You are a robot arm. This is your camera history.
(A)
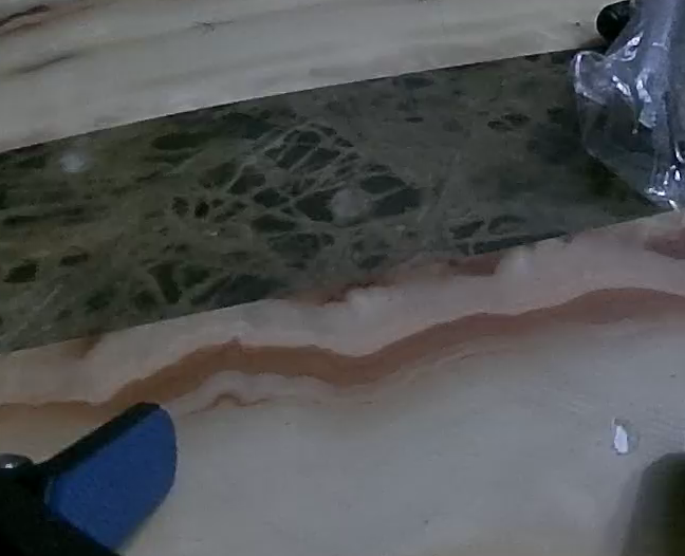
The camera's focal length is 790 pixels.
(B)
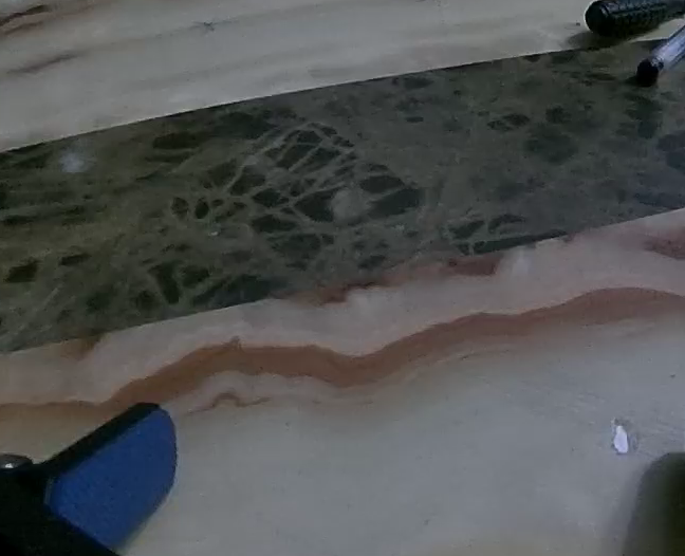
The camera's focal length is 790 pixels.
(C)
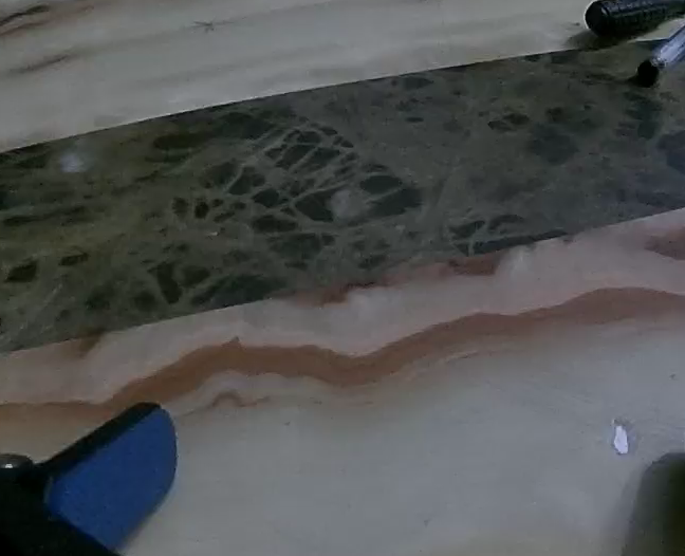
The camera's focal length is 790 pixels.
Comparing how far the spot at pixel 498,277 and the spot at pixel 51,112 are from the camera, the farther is the spot at pixel 51,112.
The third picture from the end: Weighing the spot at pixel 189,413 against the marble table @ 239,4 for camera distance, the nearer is the spot at pixel 189,413.
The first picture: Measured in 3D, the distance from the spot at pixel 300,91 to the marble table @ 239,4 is 0.094 m.
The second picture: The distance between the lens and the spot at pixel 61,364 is 0.184 m.
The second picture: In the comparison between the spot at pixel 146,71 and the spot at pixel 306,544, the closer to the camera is the spot at pixel 306,544.
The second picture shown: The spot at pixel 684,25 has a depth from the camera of 0.284 m.
